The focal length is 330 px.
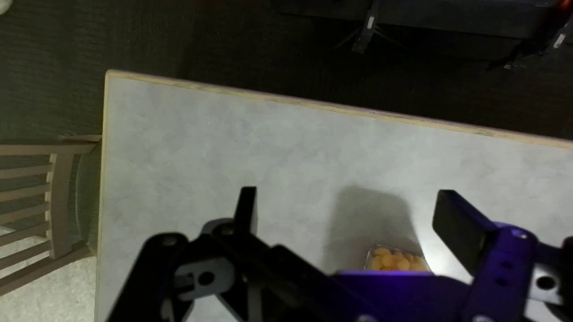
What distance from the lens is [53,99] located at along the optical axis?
1.63 metres

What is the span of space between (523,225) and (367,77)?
34.66 inches

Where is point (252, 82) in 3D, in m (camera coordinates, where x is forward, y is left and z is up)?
(1.369, 0.147, 0.338)

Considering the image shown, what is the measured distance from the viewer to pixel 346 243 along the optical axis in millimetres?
548

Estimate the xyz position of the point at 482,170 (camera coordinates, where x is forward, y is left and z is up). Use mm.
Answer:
(490, -290, -11)

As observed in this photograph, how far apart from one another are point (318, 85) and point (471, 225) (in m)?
1.23

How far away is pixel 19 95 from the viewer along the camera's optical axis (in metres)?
1.67

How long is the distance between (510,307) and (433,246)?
493 mm

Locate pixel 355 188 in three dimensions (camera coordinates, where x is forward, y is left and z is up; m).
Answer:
(0.530, -0.109, -0.042)

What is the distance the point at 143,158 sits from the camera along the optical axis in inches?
23.95

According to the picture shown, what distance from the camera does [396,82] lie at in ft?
4.07

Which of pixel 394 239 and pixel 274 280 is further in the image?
pixel 394 239

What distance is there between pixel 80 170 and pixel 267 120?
79.2cm

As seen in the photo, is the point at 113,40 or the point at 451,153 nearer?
the point at 451,153

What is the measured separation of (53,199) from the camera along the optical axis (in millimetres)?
965

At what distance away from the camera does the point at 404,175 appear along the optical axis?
0.51 metres

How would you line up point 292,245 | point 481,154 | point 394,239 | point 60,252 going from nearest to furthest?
point 481,154 < point 394,239 < point 292,245 < point 60,252

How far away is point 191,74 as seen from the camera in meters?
1.43

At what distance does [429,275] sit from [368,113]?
441 millimetres

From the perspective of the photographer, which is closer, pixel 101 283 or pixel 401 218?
pixel 401 218

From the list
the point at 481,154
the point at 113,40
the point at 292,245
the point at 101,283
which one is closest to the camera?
the point at 481,154

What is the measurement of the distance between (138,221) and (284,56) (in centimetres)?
91.9

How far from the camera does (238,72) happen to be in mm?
1377
